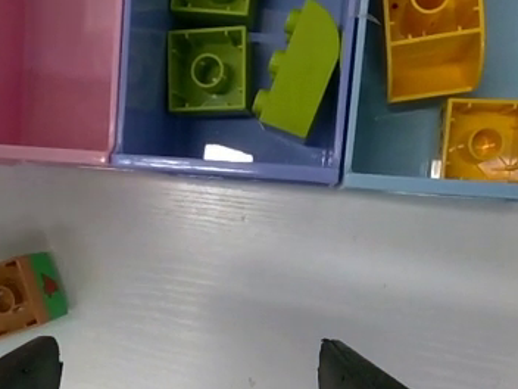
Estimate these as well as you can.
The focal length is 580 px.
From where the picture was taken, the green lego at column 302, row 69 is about 0.21 metres away.
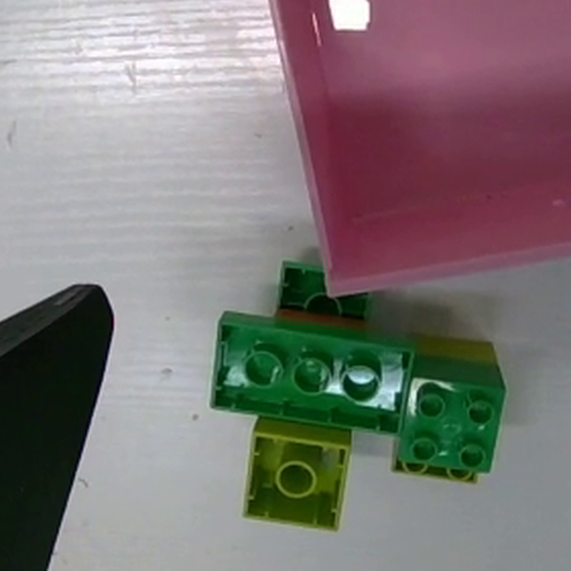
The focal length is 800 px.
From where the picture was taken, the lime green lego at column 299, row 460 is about 0.26 metres away.
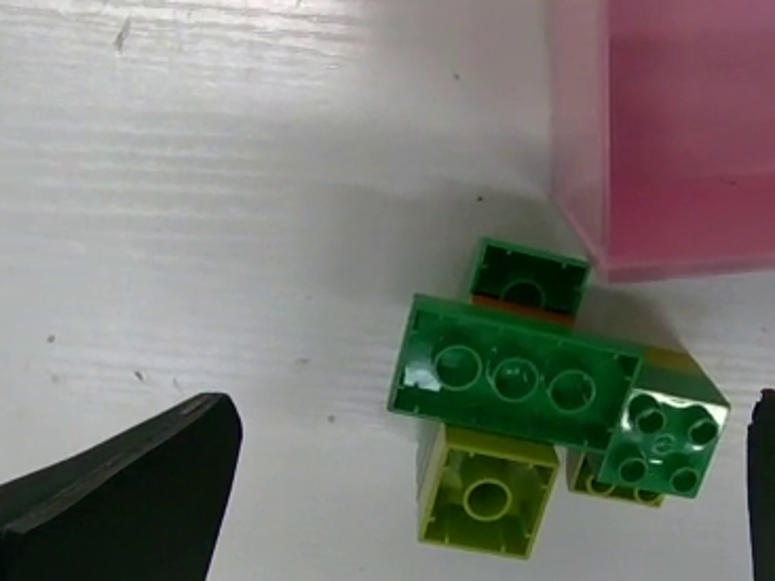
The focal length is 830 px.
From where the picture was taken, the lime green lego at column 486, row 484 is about 0.23 metres away.
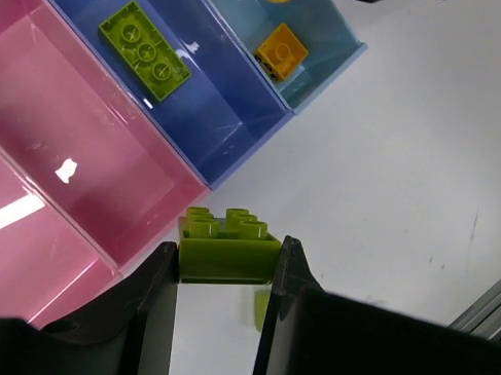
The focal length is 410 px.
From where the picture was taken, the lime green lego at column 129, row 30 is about 0.28 metres away.
